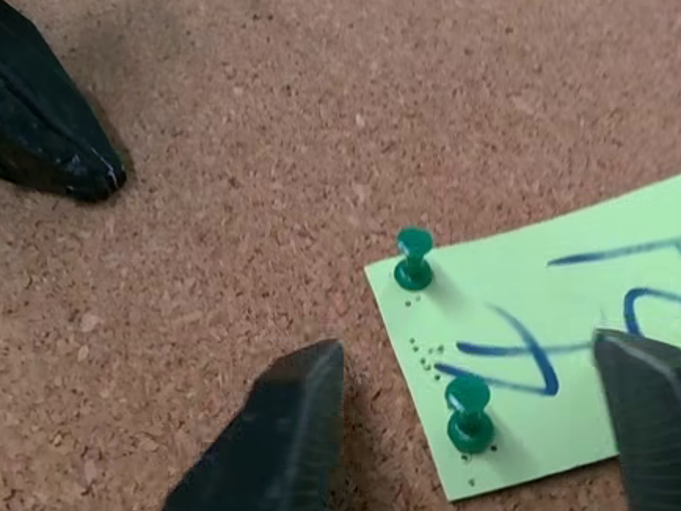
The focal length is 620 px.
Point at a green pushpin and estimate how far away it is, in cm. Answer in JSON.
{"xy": [469, 428], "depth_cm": 9.9}
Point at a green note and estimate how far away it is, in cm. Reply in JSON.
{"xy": [675, 260], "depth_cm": 12.0}
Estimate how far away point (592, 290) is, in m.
0.118
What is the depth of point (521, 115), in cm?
15.1
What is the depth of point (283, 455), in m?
0.075
